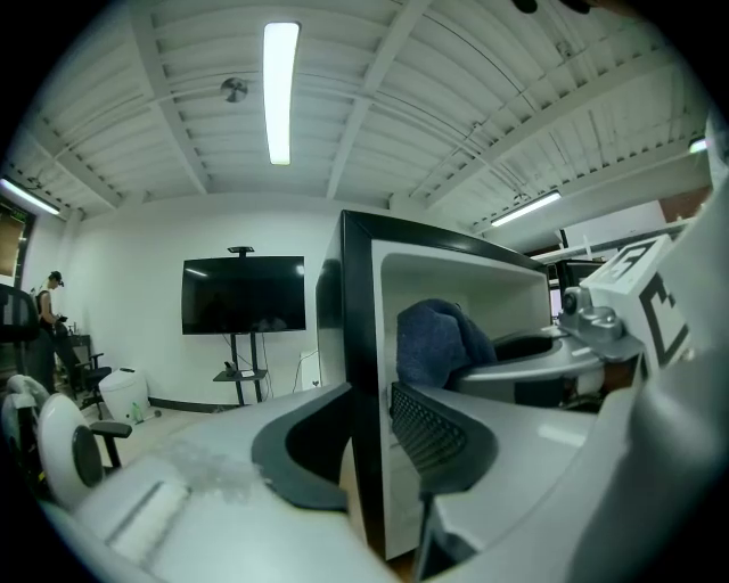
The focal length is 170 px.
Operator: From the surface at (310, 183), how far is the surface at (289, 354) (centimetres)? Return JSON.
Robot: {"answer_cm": 220.2}
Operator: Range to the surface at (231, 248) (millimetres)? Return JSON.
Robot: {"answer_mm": 1413}
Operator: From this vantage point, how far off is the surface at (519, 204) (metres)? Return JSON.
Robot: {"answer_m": 2.312}
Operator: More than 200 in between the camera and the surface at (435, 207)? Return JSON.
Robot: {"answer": false}
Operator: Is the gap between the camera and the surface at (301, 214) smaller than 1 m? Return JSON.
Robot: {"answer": false}
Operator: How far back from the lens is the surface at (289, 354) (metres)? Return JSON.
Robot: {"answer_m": 1.782}
